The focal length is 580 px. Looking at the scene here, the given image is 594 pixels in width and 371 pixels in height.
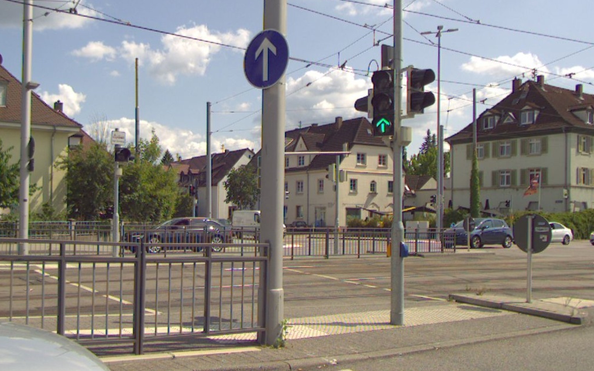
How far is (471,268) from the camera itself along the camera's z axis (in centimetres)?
1570

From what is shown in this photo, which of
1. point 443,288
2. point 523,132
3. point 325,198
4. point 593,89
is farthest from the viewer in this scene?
point 593,89

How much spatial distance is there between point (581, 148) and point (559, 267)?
50.3 meters

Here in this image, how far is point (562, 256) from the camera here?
70.3 feet

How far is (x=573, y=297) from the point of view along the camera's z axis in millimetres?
10587

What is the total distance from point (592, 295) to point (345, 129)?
199ft

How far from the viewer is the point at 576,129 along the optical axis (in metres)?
61.9

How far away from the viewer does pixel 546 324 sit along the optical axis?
7.98 metres

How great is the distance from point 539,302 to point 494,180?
59.4m

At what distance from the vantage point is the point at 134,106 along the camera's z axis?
39.5 meters

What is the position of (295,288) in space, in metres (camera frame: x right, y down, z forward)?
(-0.05, 1.78, 10.49)

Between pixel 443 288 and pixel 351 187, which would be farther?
pixel 351 187

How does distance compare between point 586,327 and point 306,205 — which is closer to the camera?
point 586,327

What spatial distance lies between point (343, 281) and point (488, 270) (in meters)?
4.73

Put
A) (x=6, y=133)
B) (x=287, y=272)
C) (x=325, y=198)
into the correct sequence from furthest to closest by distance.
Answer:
1. (x=325, y=198)
2. (x=6, y=133)
3. (x=287, y=272)

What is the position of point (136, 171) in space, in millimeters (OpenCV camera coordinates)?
(-9740, -865, 33855)

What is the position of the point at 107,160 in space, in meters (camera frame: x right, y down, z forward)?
(-10.22, -1.35, 29.93)

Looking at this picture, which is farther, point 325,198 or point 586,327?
point 325,198

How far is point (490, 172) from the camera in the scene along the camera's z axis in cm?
6629

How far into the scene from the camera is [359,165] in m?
69.4

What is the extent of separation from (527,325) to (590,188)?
61.5 m

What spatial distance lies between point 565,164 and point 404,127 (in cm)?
5824

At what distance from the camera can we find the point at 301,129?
240 feet
